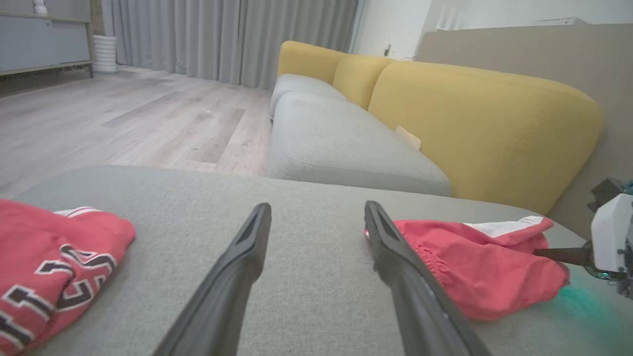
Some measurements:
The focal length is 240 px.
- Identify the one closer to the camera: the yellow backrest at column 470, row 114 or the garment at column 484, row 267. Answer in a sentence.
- Depth-wise, of the yellow backrest at column 470, row 114 and the garment at column 484, row 267, the nearer is the garment.
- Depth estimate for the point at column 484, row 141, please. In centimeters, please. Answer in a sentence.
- From the lens, the point at column 484, row 141 is about 72 cm away.
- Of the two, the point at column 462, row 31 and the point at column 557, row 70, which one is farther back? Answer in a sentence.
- Given the point at column 462, row 31 and the point at column 557, row 70, the farther one from the lens is the point at column 462, row 31.
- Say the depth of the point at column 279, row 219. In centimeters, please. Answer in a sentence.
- From where the picture was taken, the point at column 279, row 219 is about 33 cm away.
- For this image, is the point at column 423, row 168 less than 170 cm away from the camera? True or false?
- True
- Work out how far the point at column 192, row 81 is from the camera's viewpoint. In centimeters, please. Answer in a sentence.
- In camera coordinates, the point at column 192, row 81 has a depth of 295 cm.
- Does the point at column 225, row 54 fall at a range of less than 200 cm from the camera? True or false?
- False
